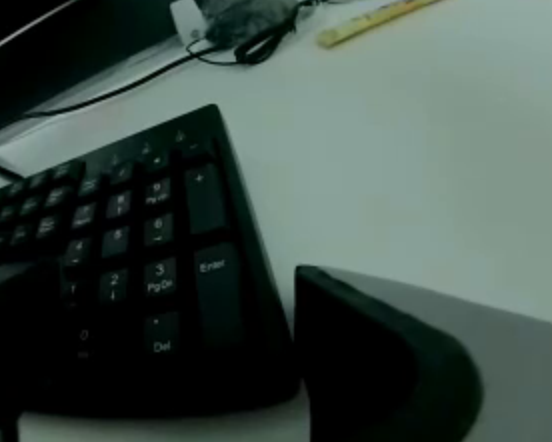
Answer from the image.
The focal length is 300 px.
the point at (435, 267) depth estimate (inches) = 4.7
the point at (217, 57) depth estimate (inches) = 11.0
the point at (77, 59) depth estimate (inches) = 11.5
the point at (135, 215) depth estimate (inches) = 4.1
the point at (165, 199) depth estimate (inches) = 4.2
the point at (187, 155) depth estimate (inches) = 4.5
